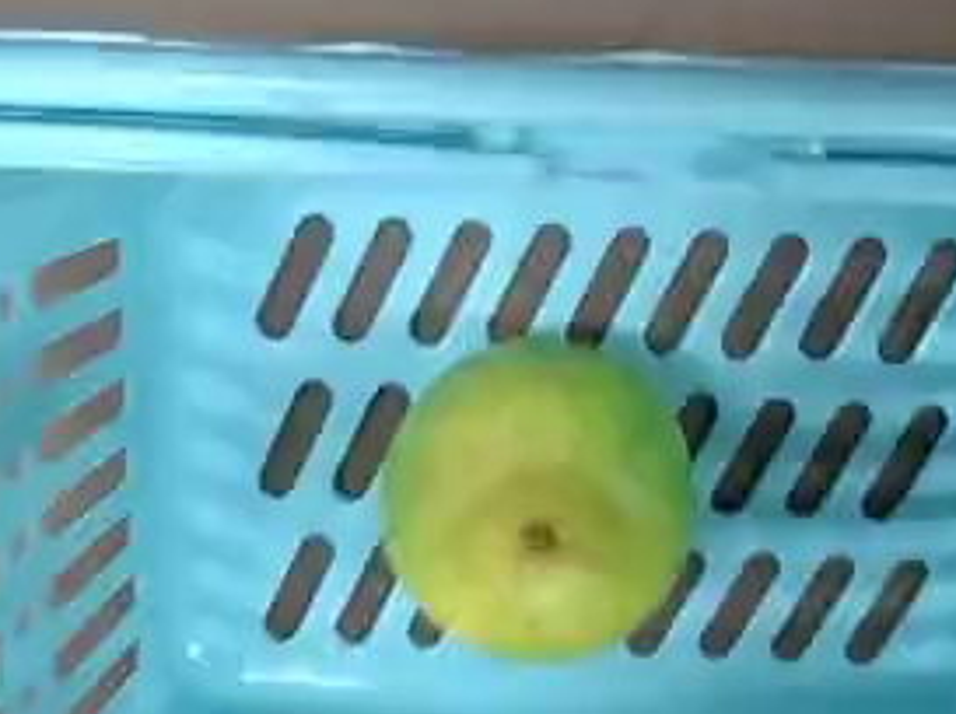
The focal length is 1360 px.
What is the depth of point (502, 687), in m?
0.410
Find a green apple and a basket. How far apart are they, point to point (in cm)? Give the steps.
Green apple: pixel (537, 495), depth ~ 32.6 cm
Basket: pixel (548, 99), depth ~ 19.3 cm
Offset in the image plane ~ 6.8 cm
Depth offset = 32.6 - 19.3 = 13.3 cm
Total distance = sqrt(offset in the image plane**2 + depth offset**2) = sqrt(6.8**2 + 13.3**2) = 14.9 cm
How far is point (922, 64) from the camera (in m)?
0.367
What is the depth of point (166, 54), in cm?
19.4
